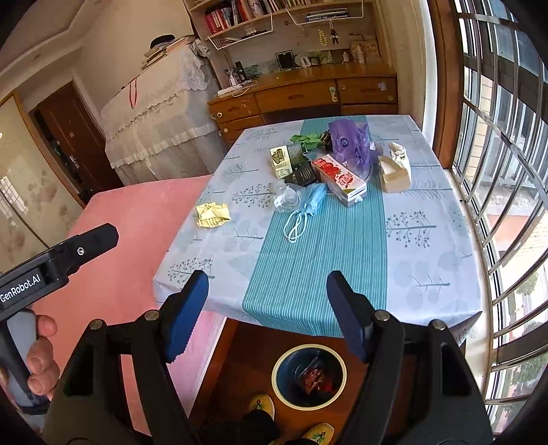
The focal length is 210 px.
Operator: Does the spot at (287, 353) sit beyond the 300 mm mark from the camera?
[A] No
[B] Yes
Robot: B
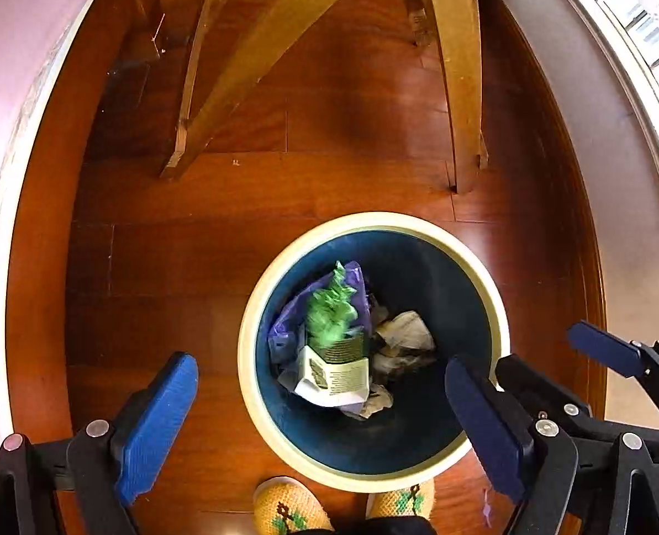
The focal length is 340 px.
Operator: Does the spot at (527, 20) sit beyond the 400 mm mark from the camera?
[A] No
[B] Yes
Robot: B
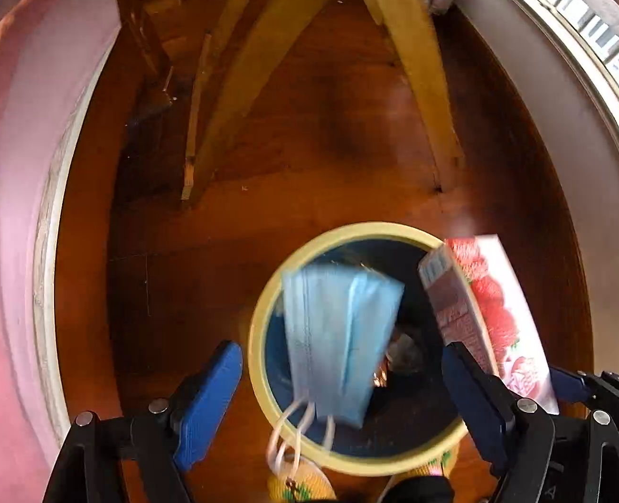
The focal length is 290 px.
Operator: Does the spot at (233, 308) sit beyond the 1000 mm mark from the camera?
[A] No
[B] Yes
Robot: A
